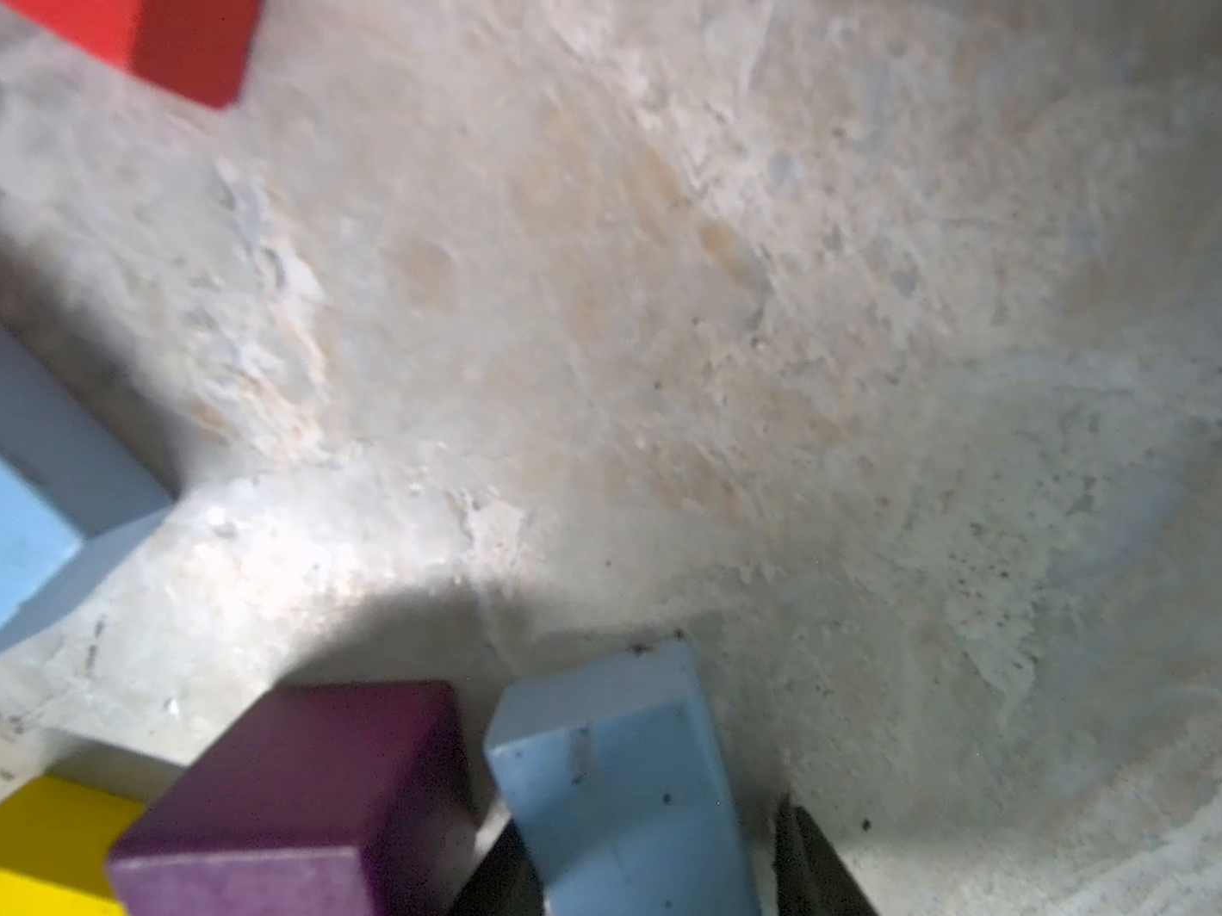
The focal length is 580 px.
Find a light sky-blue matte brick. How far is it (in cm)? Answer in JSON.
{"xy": [600, 747], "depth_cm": 7.6}
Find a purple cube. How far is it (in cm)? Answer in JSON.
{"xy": [290, 873], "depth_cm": 6.2}
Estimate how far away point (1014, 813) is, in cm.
9.8
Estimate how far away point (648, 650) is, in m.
0.086
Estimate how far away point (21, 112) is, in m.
0.068
